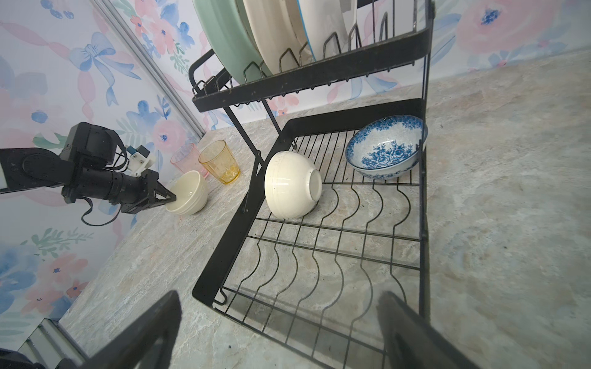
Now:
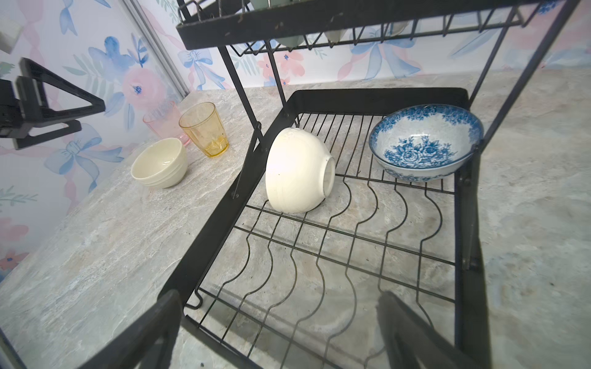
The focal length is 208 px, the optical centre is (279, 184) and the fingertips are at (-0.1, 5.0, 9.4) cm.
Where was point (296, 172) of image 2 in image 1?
[288, 185]
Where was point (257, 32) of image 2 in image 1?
[241, 98]
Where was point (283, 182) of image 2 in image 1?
[278, 194]
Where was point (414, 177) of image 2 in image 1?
[380, 175]
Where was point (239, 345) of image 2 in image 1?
[256, 328]
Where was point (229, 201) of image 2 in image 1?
[240, 216]
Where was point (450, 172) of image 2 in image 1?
[407, 167]
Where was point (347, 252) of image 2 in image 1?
[336, 244]
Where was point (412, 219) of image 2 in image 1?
[390, 211]
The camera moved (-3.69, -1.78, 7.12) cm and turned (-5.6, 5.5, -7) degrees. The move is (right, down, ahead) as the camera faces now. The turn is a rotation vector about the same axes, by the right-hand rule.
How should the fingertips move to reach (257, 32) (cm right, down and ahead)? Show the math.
Match in image 1: (241, 98)
Lens distortion: small
Without the rotation = (241, 98) rotated by (5.6, -5.5, 7) degrees = (231, 65)
Parallax in y = 65 − 32 = 33 px
Pixels from centre = 65 − 184 = -119 px
Depth = (focal length × move down − pixels from centre × move ahead) / parallax = (208 × (-1.78) − (-119) × 7.12) / 33 = (-370.24 − (-847.28)) / 33 = 477.04 / 33 = 14.5 cm
Right of the camera ≈ -1.5 cm
Down from the camera ≈ -10.0 cm
Offset = (right, down, depth) − fingertips = (-1.5, -10.0, 14.5) − (-0.1, 5.0, 9.4) = (-1.4, -15.0, 5.1) cm
Would closing now pinch that exact spot? no
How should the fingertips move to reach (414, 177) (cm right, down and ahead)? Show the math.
Match in image 1: (380, 175)
Lens distortion: small
Without the rotation = (380, 175) rotated by (5.6, -5.5, 7) degrees = (358, 166)
Parallax in x = 358 − 414 = -56 px
Pixels from centre = 358 − 279 = 79 px
Depth = (focal length × move right − pixels from centre × move ahead) / parallax = (208 × (-3.69) − 79 × 7.12) / (-56) = (-767.52 − 562.48) / (-56) = -1330 / (-56) = 23.8 cm
Right of the camera ≈ 15.6 cm
Down from the camera ≈ -0.8 cm
Offset = (right, down, depth) − fingertips = (15.6, -0.8, 23.8) − (-0.1, 5.0, 9.4) = (15.7, -5.8, 14.4) cm
Would closing now pinch that exact spot? no
